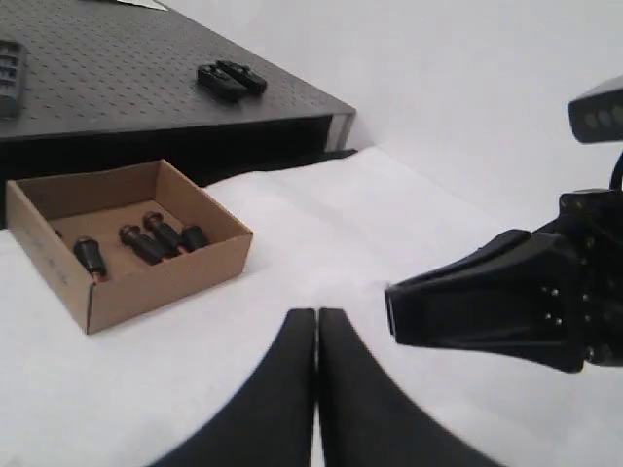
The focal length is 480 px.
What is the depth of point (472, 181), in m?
0.747
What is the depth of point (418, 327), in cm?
20.4
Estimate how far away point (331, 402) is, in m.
0.085
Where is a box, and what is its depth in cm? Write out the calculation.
Location: (165, 277)
Edges: (34, 264), (207, 195)
Apparent span = sqrt((207 - 34)**2 + (264 - 195)**2) = 186 px
Physical span ~ 15.8 cm
Distance from the camera = focal length * physical span / apparent span = 480 * 15.8 / 186 = 40.8 cm
